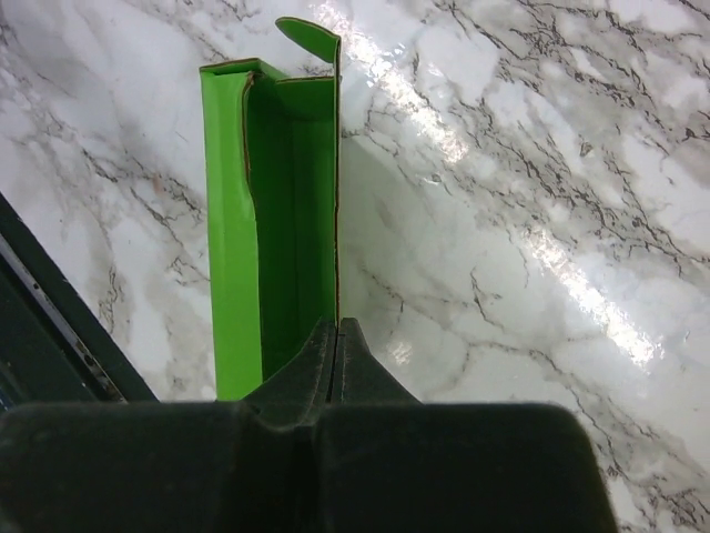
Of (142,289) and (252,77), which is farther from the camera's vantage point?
(142,289)

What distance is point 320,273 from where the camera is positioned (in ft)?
0.663

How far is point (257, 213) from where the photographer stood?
0.517 ft

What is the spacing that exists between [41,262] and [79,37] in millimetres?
142

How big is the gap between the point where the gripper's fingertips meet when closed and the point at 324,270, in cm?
5.8

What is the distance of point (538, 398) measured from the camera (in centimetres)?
21.9

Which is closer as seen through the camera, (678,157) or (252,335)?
(252,335)

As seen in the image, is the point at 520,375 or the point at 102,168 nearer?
the point at 520,375

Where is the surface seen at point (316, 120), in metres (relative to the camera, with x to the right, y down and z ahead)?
(-0.018, -0.065, 0.192)

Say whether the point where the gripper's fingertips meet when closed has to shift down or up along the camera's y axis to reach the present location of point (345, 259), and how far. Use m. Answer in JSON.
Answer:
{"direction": "up", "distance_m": 0.025}

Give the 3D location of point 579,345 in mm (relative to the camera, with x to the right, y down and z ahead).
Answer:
(109, 38, 212)

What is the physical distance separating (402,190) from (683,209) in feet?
0.425

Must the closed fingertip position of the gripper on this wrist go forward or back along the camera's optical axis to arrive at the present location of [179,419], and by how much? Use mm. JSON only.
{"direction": "back", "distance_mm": 116}

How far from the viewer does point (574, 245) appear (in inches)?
8.19

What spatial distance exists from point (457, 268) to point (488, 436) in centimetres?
19.4

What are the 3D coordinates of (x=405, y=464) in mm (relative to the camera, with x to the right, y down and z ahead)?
(3, 14, 31)

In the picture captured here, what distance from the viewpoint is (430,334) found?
0.747ft

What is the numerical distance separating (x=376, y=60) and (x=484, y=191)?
0.281 feet

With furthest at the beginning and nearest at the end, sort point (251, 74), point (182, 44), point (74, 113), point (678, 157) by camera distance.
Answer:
1. point (74, 113)
2. point (182, 44)
3. point (678, 157)
4. point (251, 74)

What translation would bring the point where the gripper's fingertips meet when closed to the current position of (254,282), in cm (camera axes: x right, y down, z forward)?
(-3.1, -1.5, 0.7)

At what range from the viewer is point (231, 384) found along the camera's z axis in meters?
0.165

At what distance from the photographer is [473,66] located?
21.0 centimetres

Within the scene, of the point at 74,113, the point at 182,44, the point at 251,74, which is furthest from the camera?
the point at 74,113

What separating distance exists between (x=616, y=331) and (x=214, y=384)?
0.220 metres

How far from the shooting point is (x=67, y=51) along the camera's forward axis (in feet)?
0.849

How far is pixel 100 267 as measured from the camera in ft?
0.884

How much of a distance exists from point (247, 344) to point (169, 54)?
183 mm
